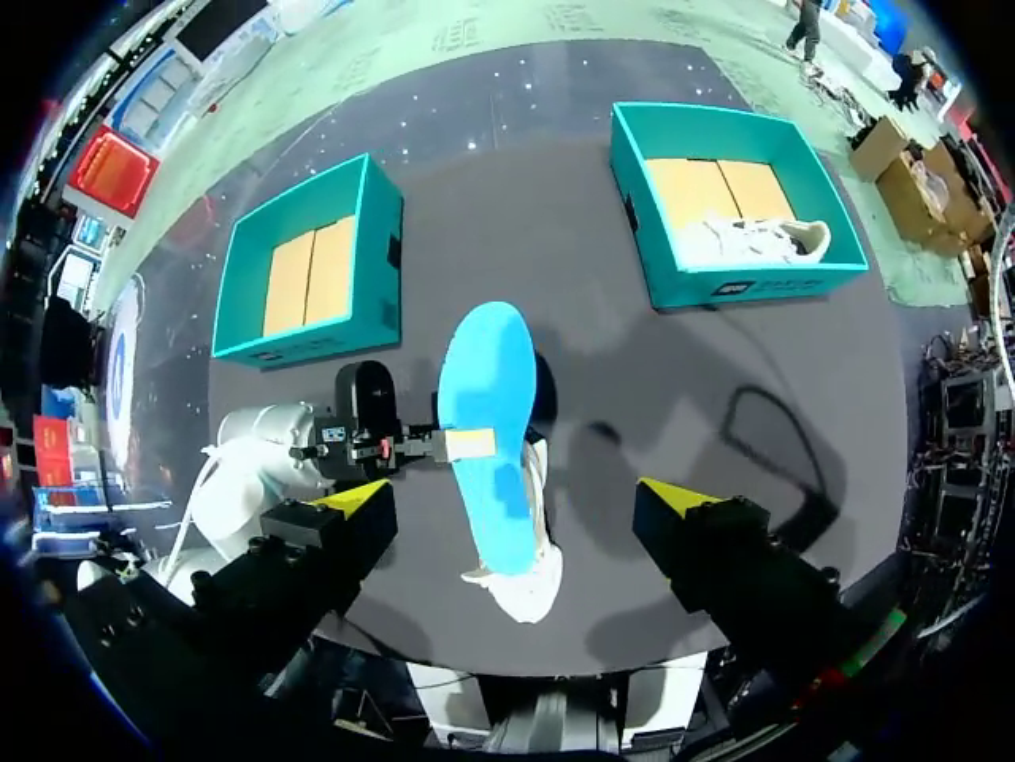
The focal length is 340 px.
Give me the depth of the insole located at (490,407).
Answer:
Estimated at 0.28 m.
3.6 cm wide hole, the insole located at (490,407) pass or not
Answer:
no
